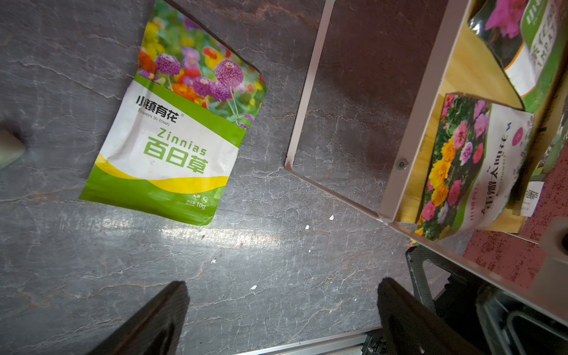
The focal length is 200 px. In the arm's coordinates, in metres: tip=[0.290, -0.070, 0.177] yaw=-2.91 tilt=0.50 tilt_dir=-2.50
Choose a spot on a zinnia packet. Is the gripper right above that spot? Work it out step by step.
Zinnia packet: pixel (194, 95)
Spot straight below the gripper: (221, 186)
Offset right in the picture ≈ -0.019 m
Offset up in the picture ≈ 0.094 m
Picture right, in the arm's axes = (cos(yaw), sin(yaw)) = (cos(-2.91), sin(-2.91)) = (-0.973, -0.230)
Picture up, in the arm's axes = (-sin(yaw), cos(yaw)) = (0.230, -0.973)
Move = offset right * picture right + offset up * picture up = -0.019 * (-0.973, -0.230) + 0.094 * (0.230, -0.973) = (0.040, -0.087) m
New position = tip + move = (0.290, -0.070) + (0.040, -0.087) = (0.330, -0.157) m
Length of the move = sqrt(0.040^2 + (-0.087)^2) = 0.096 m
Lined up (within 0.02 m)? 0.096 >= 0.02, so no
